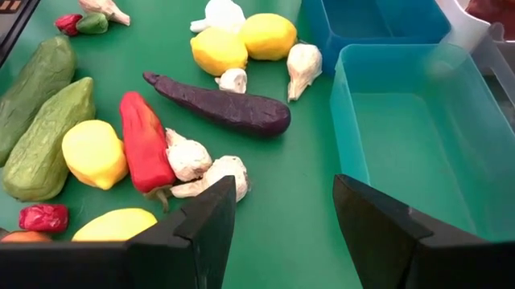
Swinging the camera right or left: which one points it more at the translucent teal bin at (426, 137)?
Right
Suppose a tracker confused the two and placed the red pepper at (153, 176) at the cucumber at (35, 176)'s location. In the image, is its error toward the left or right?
Left
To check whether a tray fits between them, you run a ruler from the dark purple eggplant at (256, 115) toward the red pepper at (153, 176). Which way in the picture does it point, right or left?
Left
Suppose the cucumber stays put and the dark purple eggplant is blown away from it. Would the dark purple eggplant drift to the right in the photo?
Yes
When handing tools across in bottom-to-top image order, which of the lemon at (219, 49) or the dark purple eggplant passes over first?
The dark purple eggplant
